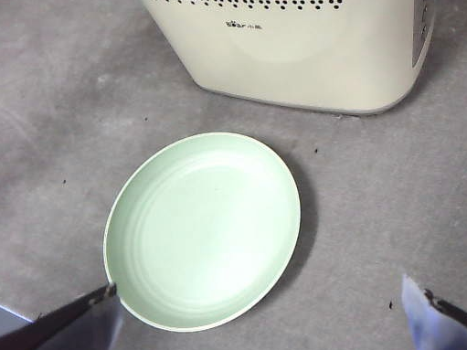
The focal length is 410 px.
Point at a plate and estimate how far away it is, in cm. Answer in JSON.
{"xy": [202, 230], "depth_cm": 40.2}
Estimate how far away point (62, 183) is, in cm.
48.9
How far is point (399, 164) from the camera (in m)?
0.379
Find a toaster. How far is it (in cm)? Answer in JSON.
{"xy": [348, 54], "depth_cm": 32.3}
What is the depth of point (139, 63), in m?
0.532
